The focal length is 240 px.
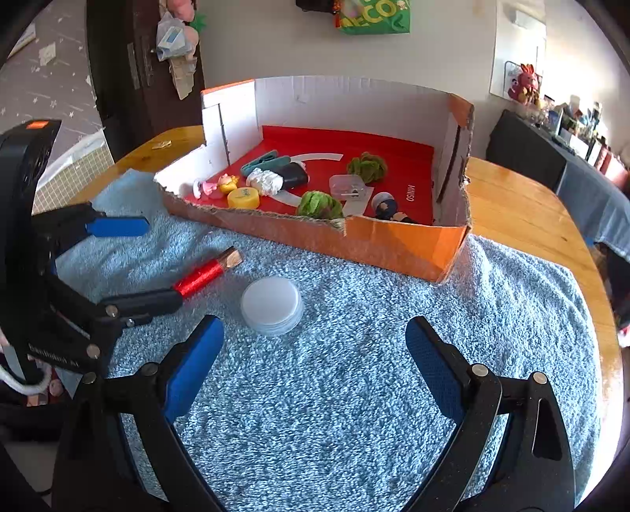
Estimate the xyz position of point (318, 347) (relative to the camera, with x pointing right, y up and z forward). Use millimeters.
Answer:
(4, -49, 127)

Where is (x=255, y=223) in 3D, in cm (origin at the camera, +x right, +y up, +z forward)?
(-3.9, 2.3, 16.5)

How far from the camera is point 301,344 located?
12.7 cm

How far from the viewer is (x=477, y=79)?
664 millimetres

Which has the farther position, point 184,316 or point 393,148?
point 393,148

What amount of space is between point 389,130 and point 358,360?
257mm

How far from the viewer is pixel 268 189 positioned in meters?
0.210

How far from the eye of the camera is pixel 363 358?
12.1cm

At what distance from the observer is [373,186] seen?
0.748 ft

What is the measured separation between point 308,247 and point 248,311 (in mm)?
62

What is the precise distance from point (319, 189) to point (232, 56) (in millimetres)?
1312

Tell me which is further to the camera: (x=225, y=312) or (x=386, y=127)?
(x=386, y=127)

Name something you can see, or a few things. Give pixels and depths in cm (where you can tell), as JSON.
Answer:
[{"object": "lid", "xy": [272, 305], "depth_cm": 13.5}, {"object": "wooden table", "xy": [523, 205]}, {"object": "spool", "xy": [201, 275], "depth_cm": 15.4}, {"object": "yellow cap", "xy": [244, 197], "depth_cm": 19.7}, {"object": "orange cardboard box", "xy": [393, 244], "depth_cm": 13.0}]

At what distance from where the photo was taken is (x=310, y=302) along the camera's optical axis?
147 mm

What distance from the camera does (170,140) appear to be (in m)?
0.431

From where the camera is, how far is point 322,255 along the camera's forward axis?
0.171m

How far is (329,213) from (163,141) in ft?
1.600
